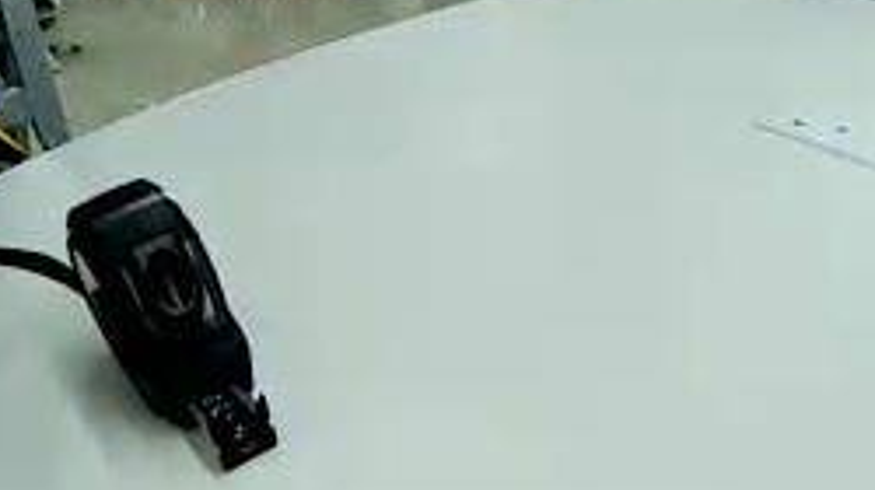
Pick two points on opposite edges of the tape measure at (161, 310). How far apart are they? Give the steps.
Physical size ≈ 5.3 cm
Endpoints: (119, 359), (209, 256)
Size in the image = sqrt((209 - 119)^2 + (359 - 256)^2) = 137 px
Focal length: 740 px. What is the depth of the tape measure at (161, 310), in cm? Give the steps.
Distance from the camera = focal length * physical size / size in the image = 740 * 5.3 / 137 = 28.6 cm
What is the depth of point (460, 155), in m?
0.47
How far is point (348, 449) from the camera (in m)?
0.27
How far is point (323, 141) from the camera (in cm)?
51.7
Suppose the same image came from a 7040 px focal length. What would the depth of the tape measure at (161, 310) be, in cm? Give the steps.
Distance from the camera = focal length * physical size / size in the image = 7040 * 5.3 / 137 = 272.4 cm
